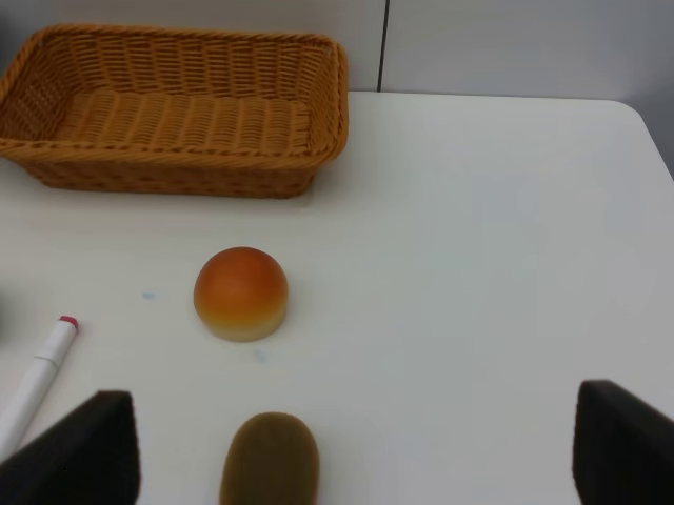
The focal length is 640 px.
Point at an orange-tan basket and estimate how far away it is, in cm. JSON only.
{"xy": [134, 109], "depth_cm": 62.1}
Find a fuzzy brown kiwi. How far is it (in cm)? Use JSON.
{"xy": [272, 468], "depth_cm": 34.4}
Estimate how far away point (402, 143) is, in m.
0.608
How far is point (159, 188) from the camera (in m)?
0.536
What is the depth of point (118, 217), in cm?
52.6
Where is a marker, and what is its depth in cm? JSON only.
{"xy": [17, 416], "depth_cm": 39.7}
